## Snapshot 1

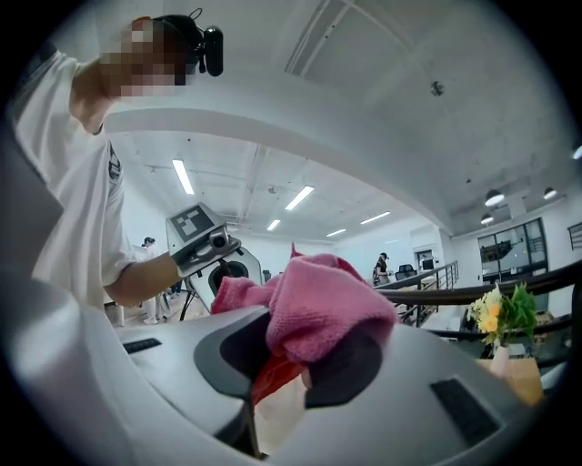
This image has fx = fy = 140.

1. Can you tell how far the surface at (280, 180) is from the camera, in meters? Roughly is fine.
3.5
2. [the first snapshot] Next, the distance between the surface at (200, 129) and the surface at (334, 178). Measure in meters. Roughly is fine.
3.3
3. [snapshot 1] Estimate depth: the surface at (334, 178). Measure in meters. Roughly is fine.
3.4
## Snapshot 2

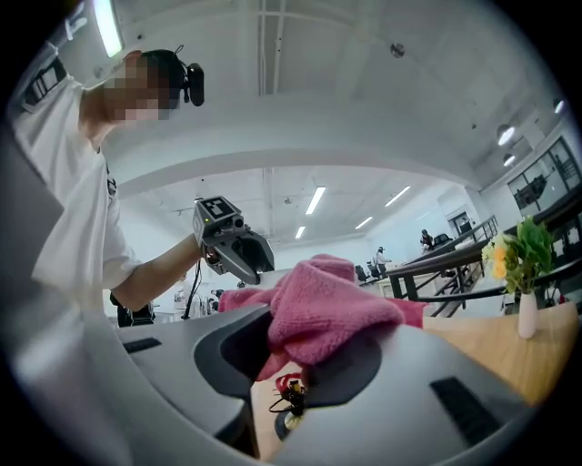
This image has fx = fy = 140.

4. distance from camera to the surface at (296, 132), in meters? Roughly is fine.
1.2
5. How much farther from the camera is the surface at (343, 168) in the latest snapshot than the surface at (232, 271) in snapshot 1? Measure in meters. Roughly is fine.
3.0
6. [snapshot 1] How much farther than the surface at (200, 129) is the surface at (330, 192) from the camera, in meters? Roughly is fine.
3.2
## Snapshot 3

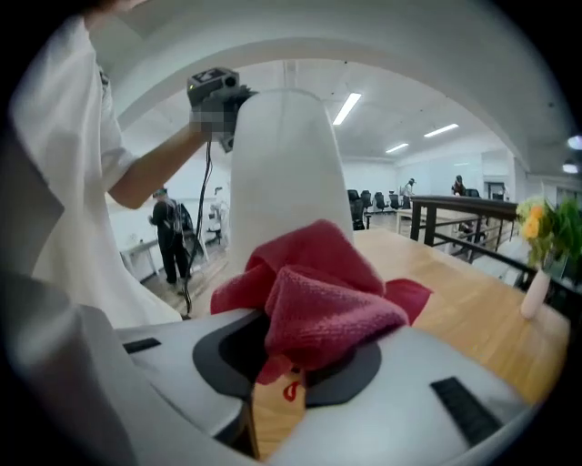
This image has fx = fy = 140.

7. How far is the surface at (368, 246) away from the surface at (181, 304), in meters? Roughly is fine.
2.4
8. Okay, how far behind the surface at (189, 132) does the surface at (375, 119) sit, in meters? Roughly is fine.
2.8
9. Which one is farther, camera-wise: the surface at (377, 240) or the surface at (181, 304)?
surface at (181, 304)
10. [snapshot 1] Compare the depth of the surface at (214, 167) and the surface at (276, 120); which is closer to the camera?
surface at (276, 120)
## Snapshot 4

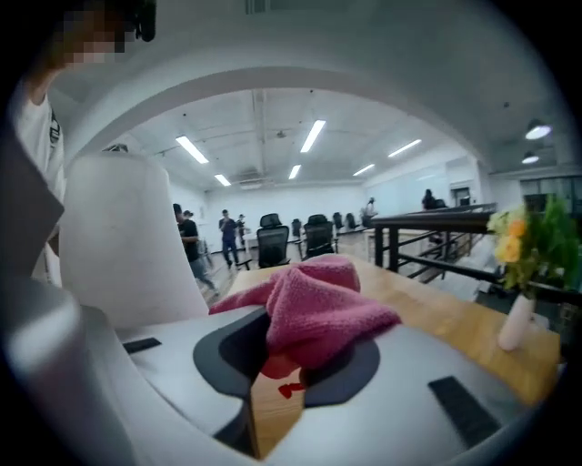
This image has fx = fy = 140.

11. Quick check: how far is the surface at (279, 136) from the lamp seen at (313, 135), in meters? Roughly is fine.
0.7
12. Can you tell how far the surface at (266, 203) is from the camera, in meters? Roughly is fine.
5.4
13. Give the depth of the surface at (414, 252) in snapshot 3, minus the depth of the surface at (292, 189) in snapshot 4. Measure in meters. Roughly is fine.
-5.0
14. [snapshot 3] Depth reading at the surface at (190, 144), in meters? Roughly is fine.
0.2
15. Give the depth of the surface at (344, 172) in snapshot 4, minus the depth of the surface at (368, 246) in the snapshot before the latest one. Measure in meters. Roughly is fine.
4.9
